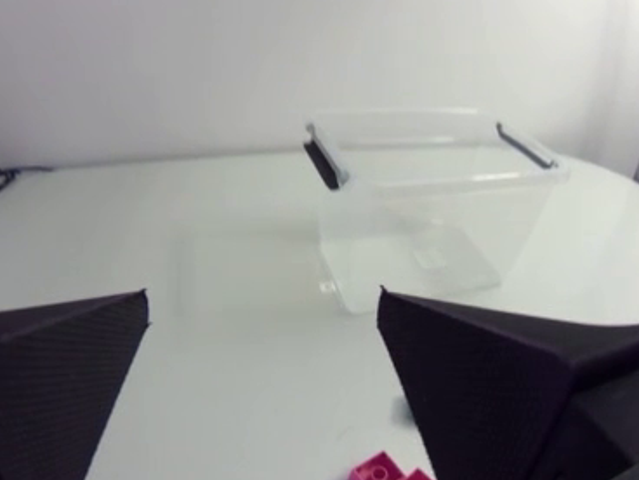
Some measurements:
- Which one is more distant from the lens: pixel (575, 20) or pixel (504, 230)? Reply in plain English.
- Pixel (575, 20) is the farther one.
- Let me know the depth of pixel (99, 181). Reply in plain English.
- Somewhere near 63.0 cm.
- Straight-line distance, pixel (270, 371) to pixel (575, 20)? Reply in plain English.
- roughly 104.4 cm
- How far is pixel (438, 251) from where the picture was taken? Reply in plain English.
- Estimated at 40.4 cm.
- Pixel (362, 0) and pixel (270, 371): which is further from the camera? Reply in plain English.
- That's pixel (362, 0).
